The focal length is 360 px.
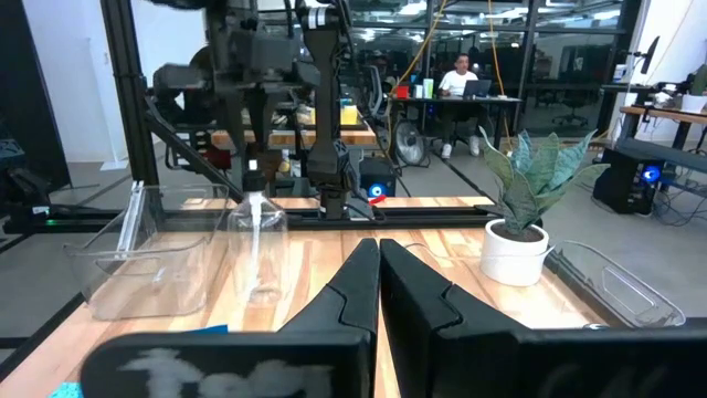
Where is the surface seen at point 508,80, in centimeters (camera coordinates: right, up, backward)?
(208.8, 154.0, -473.2)

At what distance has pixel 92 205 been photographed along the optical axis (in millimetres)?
3042

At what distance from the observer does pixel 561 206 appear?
3.19 metres

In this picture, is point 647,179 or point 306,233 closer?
point 306,233

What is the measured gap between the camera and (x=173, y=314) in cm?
48.1

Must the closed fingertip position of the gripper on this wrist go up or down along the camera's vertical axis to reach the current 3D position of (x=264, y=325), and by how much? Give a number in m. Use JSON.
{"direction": "down", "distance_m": 0.151}

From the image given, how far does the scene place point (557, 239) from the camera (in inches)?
101.51

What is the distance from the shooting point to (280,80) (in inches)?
16.77

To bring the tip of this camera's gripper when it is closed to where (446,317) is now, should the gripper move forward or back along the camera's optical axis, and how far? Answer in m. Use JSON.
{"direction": "back", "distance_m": 0.047}

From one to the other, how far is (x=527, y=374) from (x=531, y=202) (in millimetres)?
549

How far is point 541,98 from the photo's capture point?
15.540 ft

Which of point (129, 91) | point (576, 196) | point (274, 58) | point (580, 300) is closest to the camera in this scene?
point (274, 58)

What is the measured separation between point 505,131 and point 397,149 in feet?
5.55

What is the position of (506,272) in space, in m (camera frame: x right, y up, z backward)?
(0.243, -0.119, -0.560)

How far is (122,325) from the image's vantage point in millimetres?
461

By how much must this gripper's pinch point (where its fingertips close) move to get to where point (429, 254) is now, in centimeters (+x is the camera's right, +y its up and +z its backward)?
(13.1, -8.8, -54.5)

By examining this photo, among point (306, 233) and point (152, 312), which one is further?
point (306, 233)

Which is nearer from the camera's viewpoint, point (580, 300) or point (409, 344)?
point (409, 344)

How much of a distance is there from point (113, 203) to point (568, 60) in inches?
211.05

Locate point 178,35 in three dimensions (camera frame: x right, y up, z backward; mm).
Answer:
(-1808, 1676, -3719)

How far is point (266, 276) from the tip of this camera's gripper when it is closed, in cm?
37.8

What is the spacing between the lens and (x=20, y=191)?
2.237ft

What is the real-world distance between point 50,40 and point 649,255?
5.28 metres

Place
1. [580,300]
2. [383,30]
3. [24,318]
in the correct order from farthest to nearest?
1. [383,30]
2. [24,318]
3. [580,300]

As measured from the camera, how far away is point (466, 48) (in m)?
4.71

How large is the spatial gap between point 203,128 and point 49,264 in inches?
55.14

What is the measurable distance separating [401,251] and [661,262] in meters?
2.97
